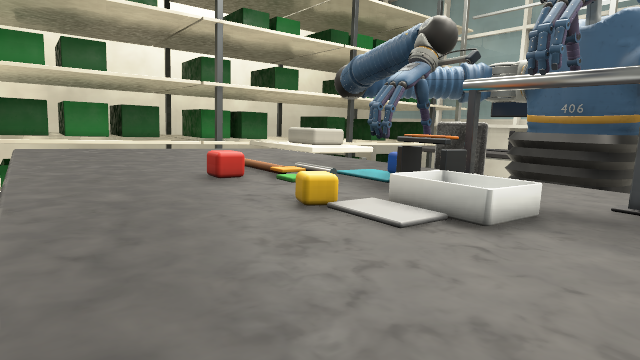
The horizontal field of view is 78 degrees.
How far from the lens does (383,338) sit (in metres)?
0.20

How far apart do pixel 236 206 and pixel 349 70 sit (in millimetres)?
763

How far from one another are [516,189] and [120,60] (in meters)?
5.54

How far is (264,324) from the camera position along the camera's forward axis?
0.21 meters

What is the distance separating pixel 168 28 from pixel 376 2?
6.630 feet

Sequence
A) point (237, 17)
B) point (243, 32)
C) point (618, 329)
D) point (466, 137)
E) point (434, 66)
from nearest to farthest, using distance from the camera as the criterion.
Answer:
point (618, 329), point (466, 137), point (434, 66), point (243, 32), point (237, 17)

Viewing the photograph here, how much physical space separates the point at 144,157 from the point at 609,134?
4.260ft

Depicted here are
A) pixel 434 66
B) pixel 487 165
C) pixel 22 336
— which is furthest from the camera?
pixel 487 165

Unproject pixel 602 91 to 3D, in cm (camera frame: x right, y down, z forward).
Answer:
(76.2, -23.9, 106.7)

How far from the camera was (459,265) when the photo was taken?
323mm

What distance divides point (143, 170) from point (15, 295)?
658 millimetres

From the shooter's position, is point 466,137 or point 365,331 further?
point 466,137

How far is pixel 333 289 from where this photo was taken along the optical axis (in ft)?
0.87

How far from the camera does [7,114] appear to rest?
2.75 metres

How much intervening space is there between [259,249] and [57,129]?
539.4 centimetres

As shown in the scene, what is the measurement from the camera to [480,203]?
0.46m

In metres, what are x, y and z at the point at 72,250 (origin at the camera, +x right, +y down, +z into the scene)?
(-0.202, 0.058, 0.323)

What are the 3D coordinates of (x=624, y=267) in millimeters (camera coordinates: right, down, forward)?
(256, 74, 333)

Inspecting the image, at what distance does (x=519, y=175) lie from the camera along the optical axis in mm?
1153

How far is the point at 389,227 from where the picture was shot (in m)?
0.44

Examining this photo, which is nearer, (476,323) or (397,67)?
(476,323)

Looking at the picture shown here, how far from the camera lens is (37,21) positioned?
10.649 ft
